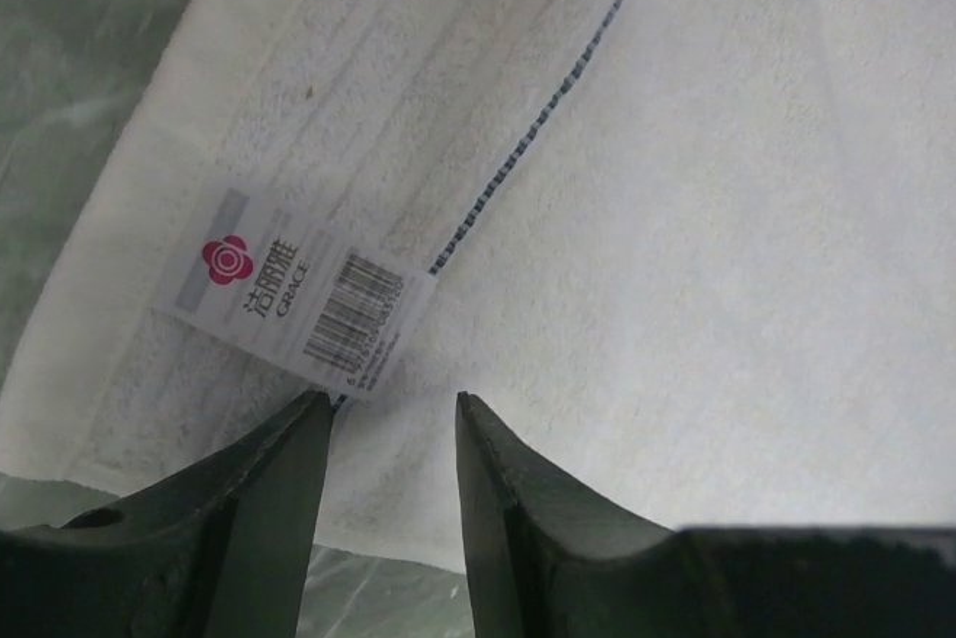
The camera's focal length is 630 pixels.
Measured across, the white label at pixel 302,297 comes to 3.3 centimeters.
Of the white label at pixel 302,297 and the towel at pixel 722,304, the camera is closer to the white label.
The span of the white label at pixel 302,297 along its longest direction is 5.7 centimeters.
